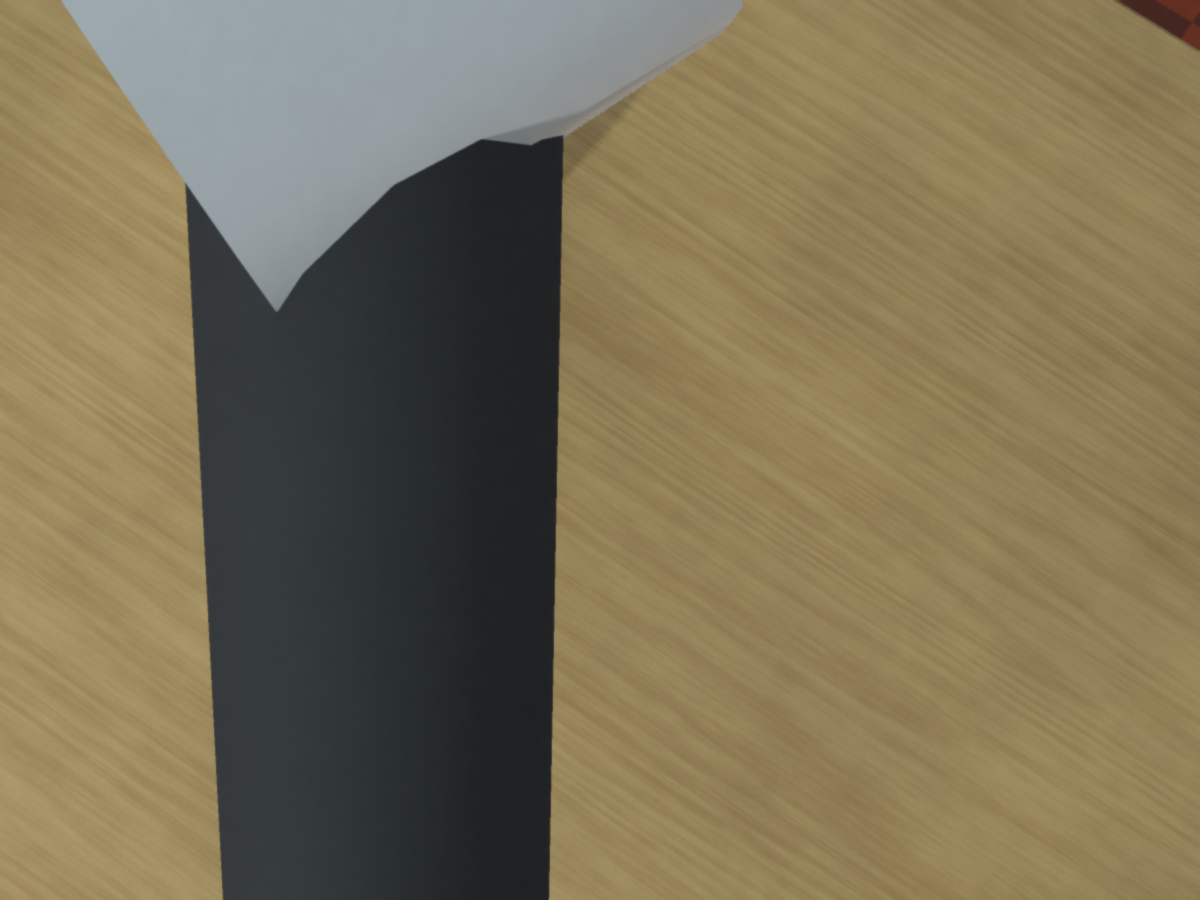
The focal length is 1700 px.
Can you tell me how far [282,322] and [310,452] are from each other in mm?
19

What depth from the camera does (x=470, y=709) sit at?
0.839 ft

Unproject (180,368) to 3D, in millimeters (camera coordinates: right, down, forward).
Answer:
(-130, -25, 526)

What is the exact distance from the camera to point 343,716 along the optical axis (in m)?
0.25

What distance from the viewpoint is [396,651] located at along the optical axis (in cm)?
24.7

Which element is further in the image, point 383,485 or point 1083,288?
point 1083,288

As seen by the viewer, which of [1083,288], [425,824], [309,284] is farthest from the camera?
[1083,288]

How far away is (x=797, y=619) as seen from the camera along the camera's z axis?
1.679 ft

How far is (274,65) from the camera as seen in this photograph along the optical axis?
208mm

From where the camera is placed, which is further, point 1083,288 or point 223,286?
point 1083,288

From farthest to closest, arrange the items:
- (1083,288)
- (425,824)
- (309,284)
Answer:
(1083,288) → (425,824) → (309,284)

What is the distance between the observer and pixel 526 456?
252 mm

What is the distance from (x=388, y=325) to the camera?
0.760 feet

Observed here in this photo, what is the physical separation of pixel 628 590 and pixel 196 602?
0.13 metres

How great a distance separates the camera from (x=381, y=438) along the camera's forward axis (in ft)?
0.78

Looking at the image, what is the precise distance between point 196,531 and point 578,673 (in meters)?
0.12

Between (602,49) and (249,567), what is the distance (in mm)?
90

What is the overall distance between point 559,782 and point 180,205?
21.5cm

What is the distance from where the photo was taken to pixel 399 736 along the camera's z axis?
0.25 meters

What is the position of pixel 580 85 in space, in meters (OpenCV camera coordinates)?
(-0.003, -0.050, 0.233)

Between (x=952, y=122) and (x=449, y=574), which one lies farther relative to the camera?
(x=952, y=122)

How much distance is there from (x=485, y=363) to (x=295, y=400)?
0.03 m

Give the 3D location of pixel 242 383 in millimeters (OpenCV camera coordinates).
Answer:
(-50, -9, 239)
